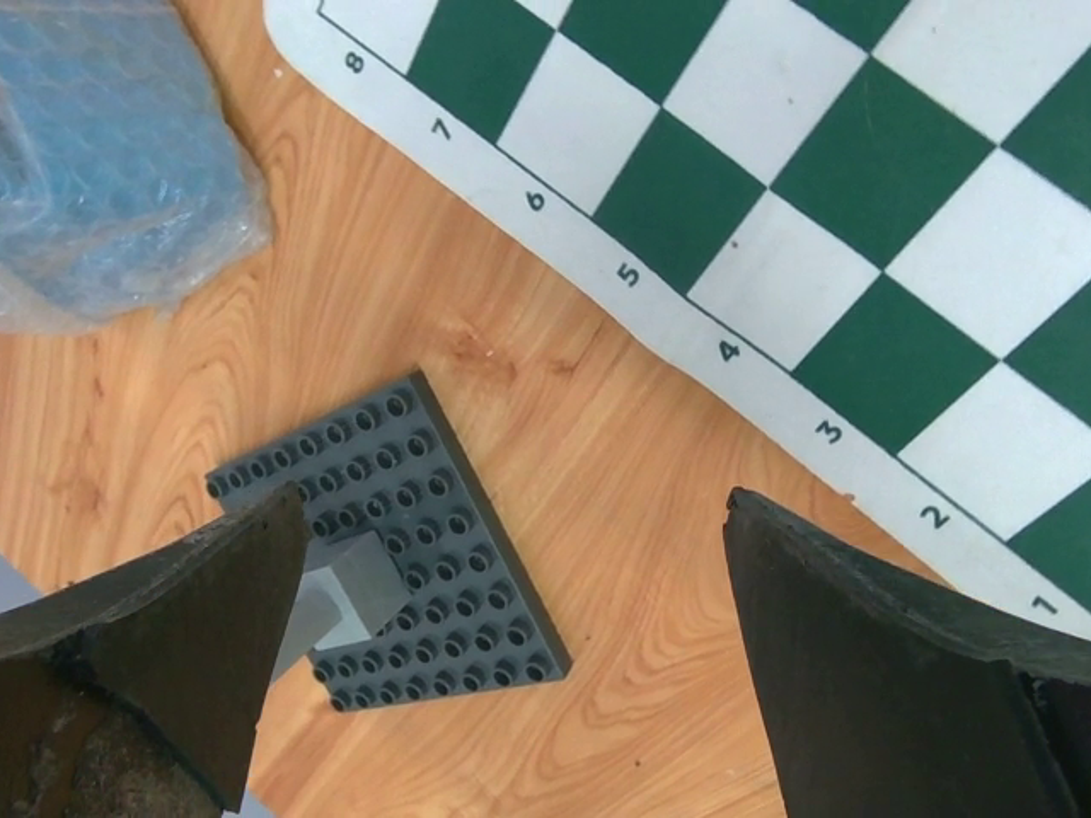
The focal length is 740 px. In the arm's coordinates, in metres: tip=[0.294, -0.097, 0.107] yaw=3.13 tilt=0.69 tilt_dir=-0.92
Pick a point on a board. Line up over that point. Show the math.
Board: pixel (882, 196)
Spot straight below the gripper: (654, 377)
Gap right in the picture ≈ 0.056 m
Gap up in the picture ≈ 0.057 m
Picture right, in the arm's axes = (cos(yaw), sin(yaw)) = (cos(3.13), sin(3.13)) = (-1.000, 0.012)
Picture up, in the arm's axes = (-sin(yaw), cos(yaw)) = (-0.012, -1.000)
Move = gap right · picture right + gap up · picture up = 0.056 · (-1.000, 0.012) + 0.057 · (-0.012, -1.000) = (-0.057, -0.056) m
New position = tip + move = (0.294, -0.097) + (-0.057, -0.056) = (0.237, -0.153) m
Length of the move = √((-0.057)² + (-0.056)²) = 0.080 m
Lined up before moving (within 0.02 m)? 0.080 ≥ 0.02, so no
